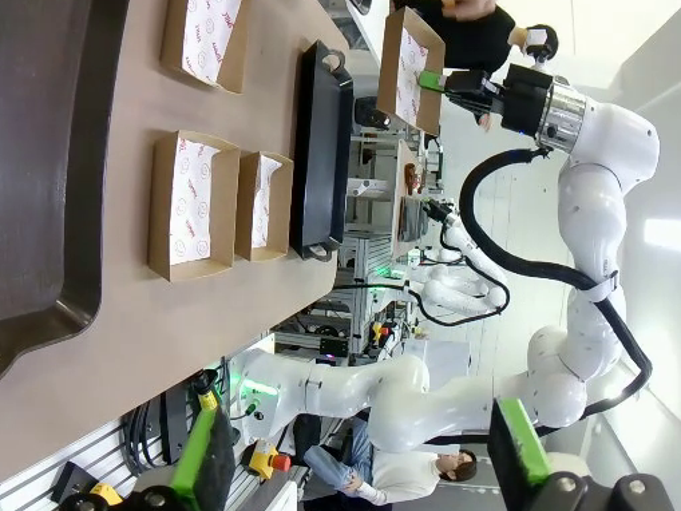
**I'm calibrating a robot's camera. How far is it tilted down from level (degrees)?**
14

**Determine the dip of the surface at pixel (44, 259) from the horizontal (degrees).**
2

